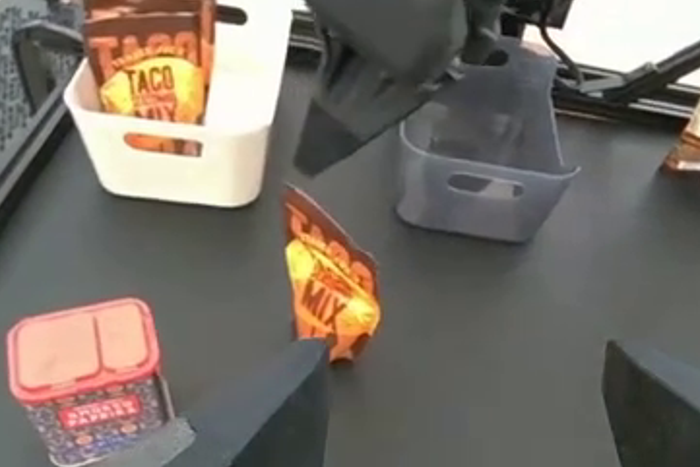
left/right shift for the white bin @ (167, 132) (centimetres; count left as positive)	18
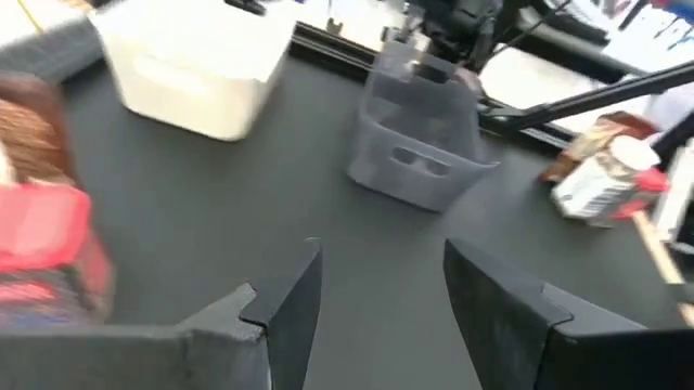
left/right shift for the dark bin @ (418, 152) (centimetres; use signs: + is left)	-5
